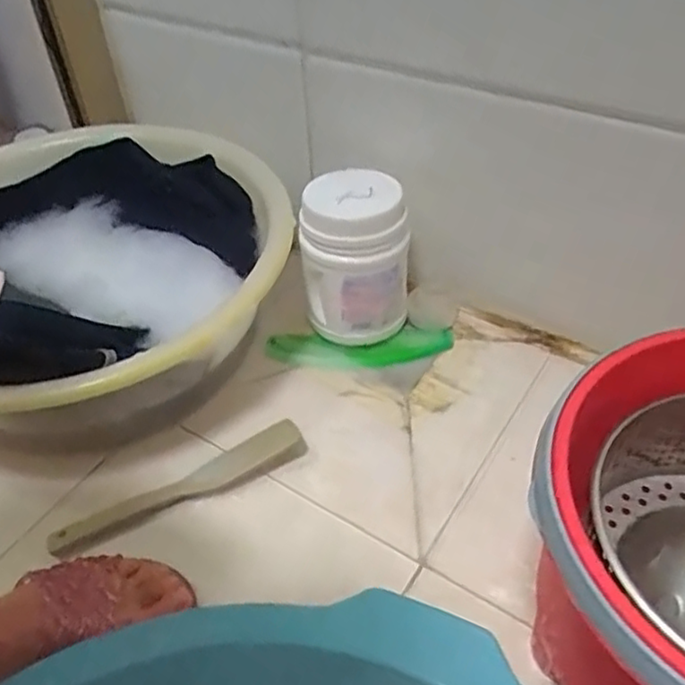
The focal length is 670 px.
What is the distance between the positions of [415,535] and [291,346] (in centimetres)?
26.6

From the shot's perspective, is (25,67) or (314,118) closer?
(314,118)

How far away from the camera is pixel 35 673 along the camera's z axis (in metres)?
0.308

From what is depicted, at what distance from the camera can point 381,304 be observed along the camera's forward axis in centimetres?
67.4

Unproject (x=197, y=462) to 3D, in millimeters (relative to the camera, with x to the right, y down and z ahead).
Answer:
(-139, 115, 644)

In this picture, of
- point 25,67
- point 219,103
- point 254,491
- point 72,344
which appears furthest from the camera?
point 25,67

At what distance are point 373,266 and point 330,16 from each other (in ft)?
0.760

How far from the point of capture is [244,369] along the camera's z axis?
702 millimetres

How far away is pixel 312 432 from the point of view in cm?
65.7

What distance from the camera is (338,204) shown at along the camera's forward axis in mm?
645

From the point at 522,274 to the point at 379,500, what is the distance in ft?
1.097

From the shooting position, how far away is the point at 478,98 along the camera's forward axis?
55.3cm

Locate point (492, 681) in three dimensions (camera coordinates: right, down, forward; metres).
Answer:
(0.067, 0.151, 0.299)

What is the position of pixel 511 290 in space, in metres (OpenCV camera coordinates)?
(0.200, -0.061, 0.797)

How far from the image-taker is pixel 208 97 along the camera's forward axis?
0.792 meters

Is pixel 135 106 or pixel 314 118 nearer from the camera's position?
pixel 314 118

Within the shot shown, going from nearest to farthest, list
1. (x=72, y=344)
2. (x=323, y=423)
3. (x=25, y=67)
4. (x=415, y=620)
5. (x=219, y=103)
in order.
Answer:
(x=415, y=620) → (x=72, y=344) → (x=323, y=423) → (x=219, y=103) → (x=25, y=67)

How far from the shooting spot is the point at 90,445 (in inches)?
24.76

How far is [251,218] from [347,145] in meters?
0.132

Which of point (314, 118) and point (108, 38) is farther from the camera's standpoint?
point (108, 38)

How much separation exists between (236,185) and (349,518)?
0.382 m

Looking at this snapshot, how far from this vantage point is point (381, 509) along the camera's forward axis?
59.0cm

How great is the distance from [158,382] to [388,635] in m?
0.372
